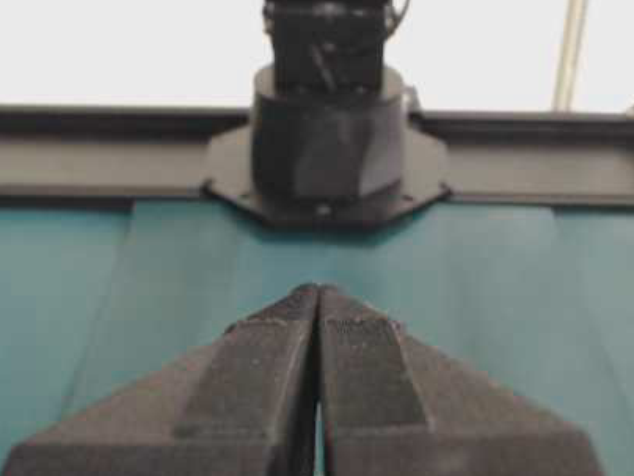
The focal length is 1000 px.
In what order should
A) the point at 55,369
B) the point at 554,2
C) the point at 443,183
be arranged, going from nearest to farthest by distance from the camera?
the point at 55,369 → the point at 443,183 → the point at 554,2

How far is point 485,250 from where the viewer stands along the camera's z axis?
72.4cm

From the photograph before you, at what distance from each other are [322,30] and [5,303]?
0.277m

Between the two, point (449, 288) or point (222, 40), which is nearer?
point (449, 288)

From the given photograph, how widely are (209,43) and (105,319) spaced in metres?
0.698

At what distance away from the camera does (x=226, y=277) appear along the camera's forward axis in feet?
2.247

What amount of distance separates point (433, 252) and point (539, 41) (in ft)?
2.180

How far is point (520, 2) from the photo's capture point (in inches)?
49.97

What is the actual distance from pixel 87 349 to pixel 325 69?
25.0 cm

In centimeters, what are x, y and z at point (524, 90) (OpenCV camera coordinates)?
(27.7, -19.7, 132.8)

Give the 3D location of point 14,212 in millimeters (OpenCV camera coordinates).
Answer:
(-233, -19, 778)

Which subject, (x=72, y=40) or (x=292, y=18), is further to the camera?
(x=72, y=40)

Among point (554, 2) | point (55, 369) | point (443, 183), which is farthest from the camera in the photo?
point (554, 2)

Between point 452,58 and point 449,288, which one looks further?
point 452,58

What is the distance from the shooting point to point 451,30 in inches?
50.92

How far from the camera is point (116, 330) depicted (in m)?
0.629

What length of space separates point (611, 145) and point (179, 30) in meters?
0.600

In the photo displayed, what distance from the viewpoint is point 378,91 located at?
2.356 feet

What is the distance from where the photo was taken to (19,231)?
0.752 metres

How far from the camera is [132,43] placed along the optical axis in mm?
1277

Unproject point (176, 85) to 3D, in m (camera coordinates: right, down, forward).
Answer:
(-0.181, -0.197, 1.301)

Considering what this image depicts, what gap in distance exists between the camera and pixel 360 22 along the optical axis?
661mm

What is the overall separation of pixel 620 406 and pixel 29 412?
0.338 m
